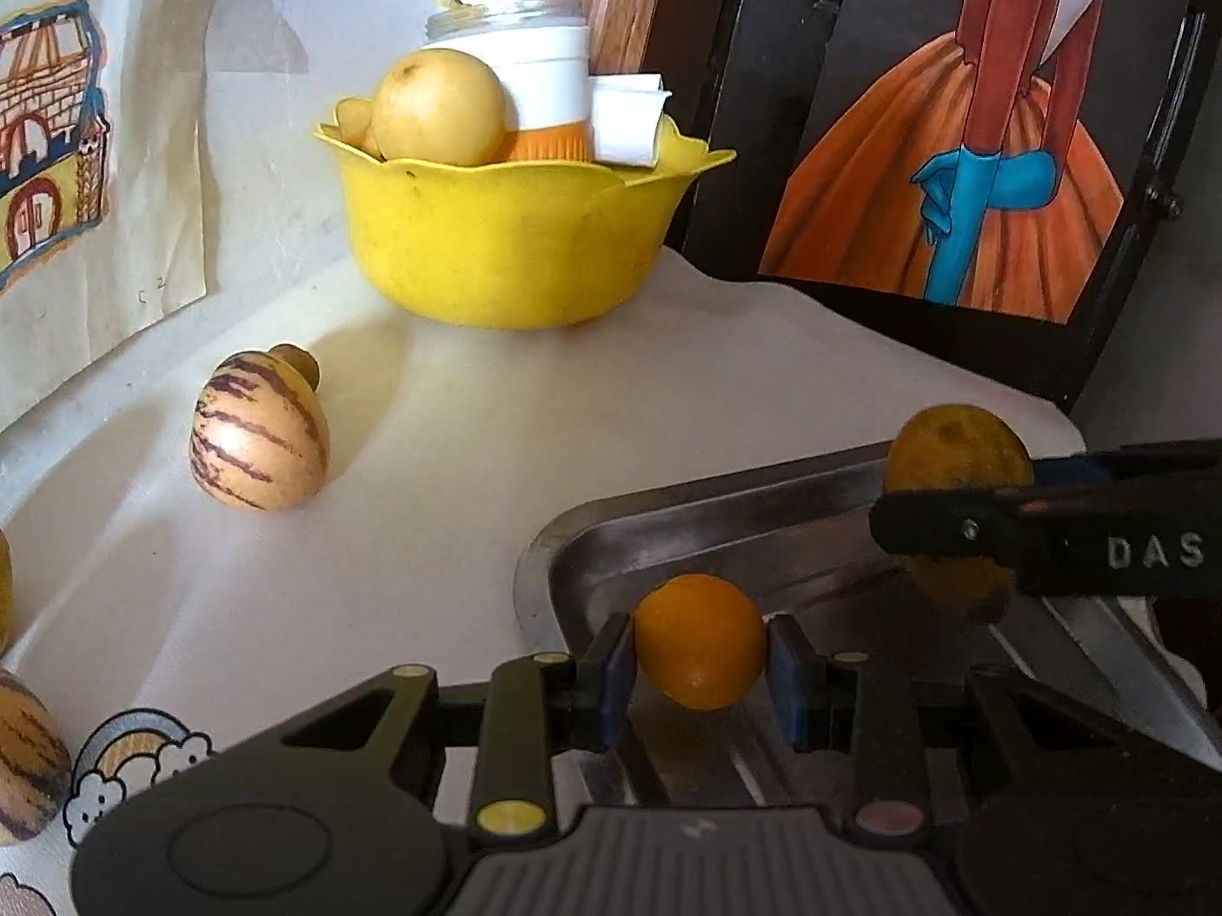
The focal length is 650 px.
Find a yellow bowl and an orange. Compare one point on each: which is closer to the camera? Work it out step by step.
Yellow bowl: at (503, 242), depth ~ 25.0 cm
Orange: at (701, 639), depth ~ 13.9 cm
Compare the depths: 13.9 < 25.0
Answer: orange
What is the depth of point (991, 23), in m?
0.557
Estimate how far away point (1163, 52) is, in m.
0.622
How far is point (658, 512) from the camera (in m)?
0.216
